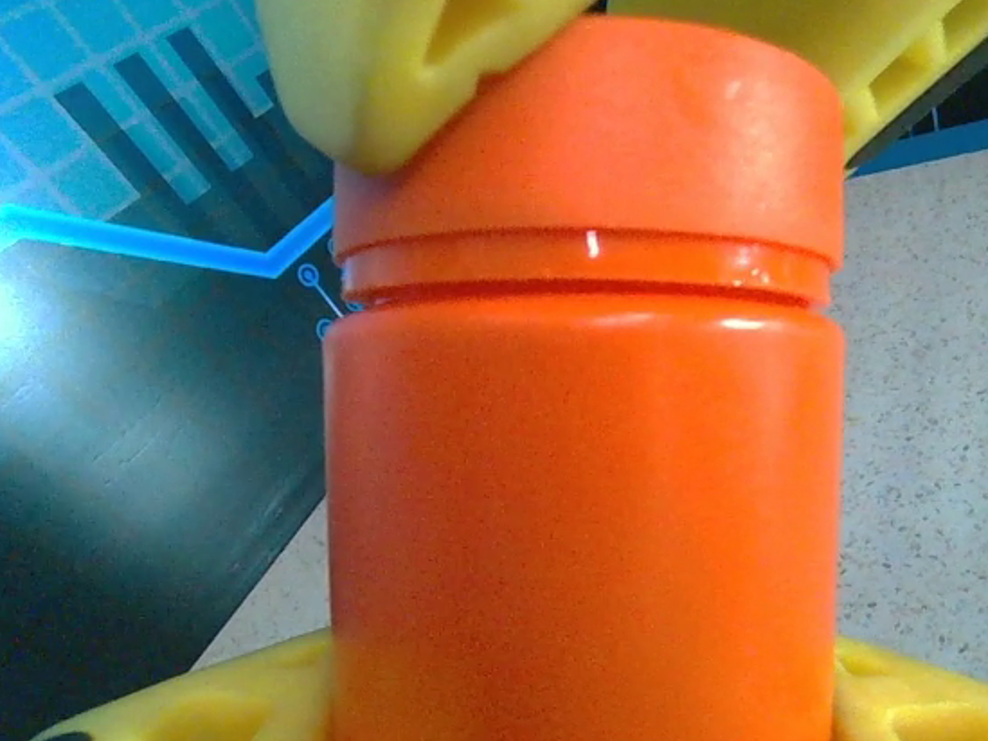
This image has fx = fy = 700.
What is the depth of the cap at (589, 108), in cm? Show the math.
Actual span: about 1.5 cm
Edges: (588, 232), (591, 20)
Apparent span = sqrt((591 - 588)^2 + (232 - 20)^2) = 212 px
Distance from the camera = focal length * actual span / apparent span = 700 * 1.5 / 212 = 5.0 cm
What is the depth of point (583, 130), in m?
0.049
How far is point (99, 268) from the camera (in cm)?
41.4
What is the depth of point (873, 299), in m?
0.408
